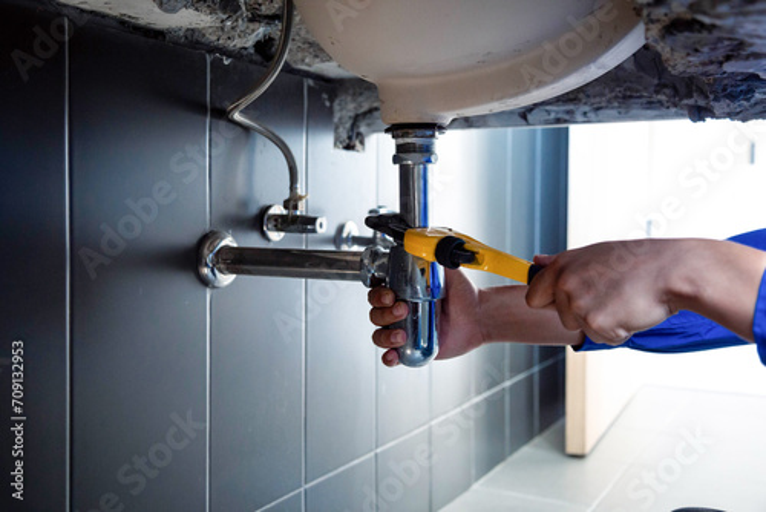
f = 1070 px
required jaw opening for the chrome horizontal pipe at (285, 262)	3 cm
